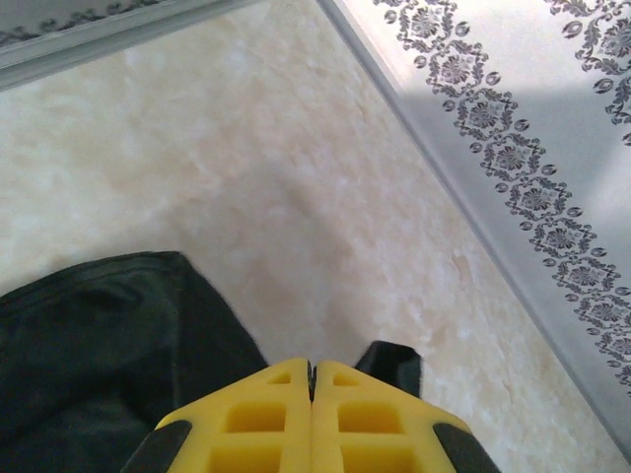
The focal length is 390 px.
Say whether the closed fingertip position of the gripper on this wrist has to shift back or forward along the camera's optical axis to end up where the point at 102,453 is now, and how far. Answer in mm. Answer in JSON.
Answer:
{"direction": "forward", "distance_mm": 125}

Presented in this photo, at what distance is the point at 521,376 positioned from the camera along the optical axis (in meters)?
0.471

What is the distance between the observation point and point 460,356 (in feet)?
1.378

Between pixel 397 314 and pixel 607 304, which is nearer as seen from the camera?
pixel 397 314

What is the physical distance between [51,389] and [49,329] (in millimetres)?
34

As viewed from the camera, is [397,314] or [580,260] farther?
[580,260]

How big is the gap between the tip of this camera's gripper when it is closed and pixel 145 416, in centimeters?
18.9

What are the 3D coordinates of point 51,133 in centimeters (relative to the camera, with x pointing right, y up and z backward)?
(-17.2, 7.1, -25.6)

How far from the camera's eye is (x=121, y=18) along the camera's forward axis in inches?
12.34

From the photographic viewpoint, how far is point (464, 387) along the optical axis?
411 millimetres

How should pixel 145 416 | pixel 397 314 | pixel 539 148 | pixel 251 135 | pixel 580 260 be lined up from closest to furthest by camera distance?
pixel 145 416 → pixel 251 135 → pixel 397 314 → pixel 539 148 → pixel 580 260

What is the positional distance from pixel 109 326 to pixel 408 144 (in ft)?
1.212

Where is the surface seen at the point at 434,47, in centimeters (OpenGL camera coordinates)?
(13.8, 21.1, -42.4)

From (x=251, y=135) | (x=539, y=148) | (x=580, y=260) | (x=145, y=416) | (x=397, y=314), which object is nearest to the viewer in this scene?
(x=145, y=416)

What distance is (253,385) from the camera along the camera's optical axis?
0.077m

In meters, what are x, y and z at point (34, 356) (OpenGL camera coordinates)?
(-0.155, -0.066, -0.216)

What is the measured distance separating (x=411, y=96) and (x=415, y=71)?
0.029 meters

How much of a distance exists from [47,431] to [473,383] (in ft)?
1.275

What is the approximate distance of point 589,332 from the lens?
0.517m

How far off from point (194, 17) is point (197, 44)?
0.035m

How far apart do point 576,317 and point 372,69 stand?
0.422 meters

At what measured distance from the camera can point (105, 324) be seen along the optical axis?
23.9 centimetres

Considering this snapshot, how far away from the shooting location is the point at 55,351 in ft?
0.729

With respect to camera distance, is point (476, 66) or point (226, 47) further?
point (476, 66)

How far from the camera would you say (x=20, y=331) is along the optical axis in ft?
0.709

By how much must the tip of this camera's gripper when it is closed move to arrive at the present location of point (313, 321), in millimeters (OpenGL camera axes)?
(3, -35, -236)

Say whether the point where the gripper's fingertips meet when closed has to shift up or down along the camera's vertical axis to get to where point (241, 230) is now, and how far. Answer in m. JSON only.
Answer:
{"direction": "up", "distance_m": 0.042}
